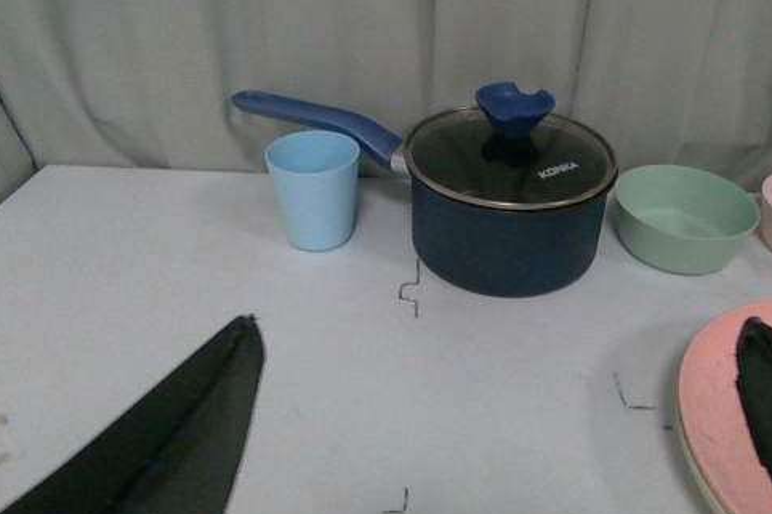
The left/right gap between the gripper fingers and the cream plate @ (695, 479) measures 15 centimetres right.
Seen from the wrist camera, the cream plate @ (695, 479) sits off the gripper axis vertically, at 26 centimetres down.
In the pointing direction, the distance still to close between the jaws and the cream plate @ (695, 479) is 16 centimetres.
